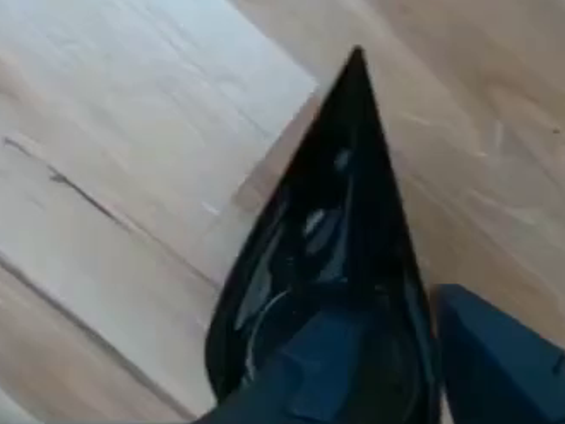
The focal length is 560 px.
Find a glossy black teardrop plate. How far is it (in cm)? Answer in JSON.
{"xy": [326, 252], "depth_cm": 9.6}
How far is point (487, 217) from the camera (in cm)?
10.0
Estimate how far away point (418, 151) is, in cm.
9.9
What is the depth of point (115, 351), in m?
0.14
